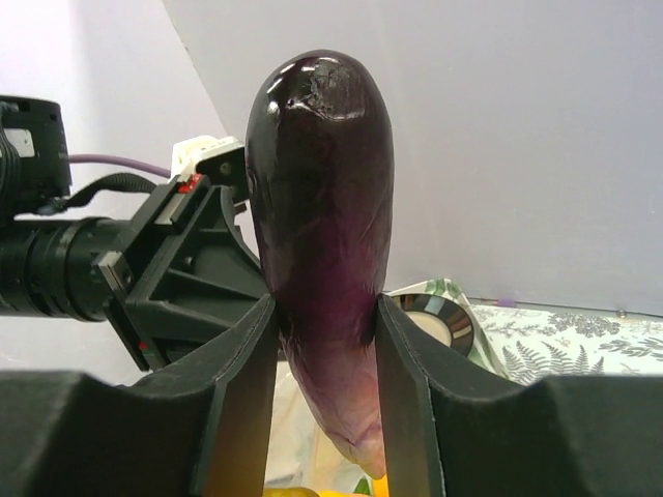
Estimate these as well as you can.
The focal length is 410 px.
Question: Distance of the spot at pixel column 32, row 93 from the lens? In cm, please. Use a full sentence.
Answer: The spot at pixel column 32, row 93 lies at roughly 57.3 cm from the camera.

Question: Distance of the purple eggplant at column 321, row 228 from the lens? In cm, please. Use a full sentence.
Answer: The purple eggplant at column 321, row 228 lies at roughly 11.0 cm from the camera.

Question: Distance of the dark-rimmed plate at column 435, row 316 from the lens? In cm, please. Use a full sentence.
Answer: The dark-rimmed plate at column 435, row 316 lies at roughly 60.7 cm from the camera.

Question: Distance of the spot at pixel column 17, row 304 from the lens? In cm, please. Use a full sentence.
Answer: The spot at pixel column 17, row 304 lies at roughly 21.2 cm from the camera.

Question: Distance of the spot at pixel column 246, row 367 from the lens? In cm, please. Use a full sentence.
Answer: The spot at pixel column 246, row 367 lies at roughly 8.6 cm from the camera.

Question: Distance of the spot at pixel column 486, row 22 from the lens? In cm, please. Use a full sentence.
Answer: The spot at pixel column 486, row 22 lies at roughly 45.3 cm from the camera.

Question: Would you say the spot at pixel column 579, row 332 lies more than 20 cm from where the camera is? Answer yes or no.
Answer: yes

